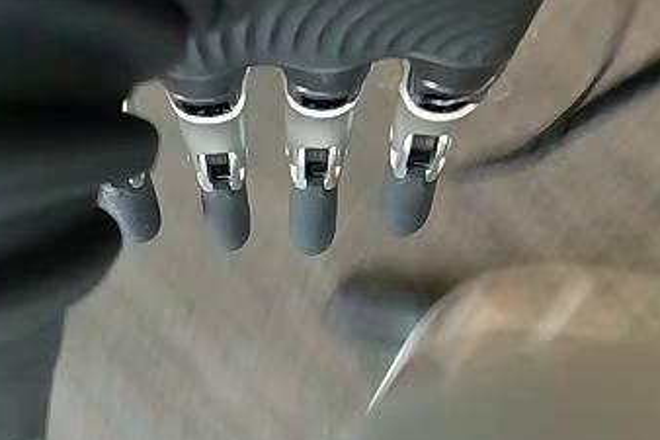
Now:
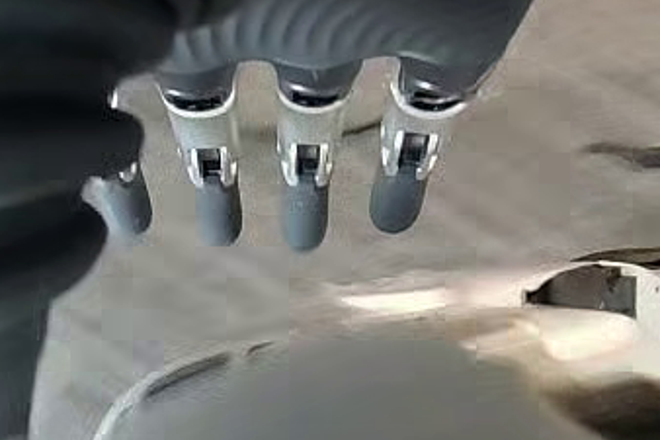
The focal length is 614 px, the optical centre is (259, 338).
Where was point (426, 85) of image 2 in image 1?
on the gripper
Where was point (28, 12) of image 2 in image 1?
on the gripper
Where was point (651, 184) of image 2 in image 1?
hidden
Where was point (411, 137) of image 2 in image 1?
on the gripper
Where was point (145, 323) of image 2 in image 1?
out of view
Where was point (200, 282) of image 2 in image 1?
out of view
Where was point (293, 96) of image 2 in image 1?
on the gripper
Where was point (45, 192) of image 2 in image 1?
on the gripper
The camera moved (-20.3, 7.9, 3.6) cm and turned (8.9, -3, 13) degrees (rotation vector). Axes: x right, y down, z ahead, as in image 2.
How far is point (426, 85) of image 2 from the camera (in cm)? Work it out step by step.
Same point in image 1: it moves with the camera, so can't triangulate
Depth ≈ 13.6 cm
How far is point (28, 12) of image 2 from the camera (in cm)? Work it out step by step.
Same point in image 1: it moves with the camera, so can't triangulate
Depth ≈ 4.6 cm
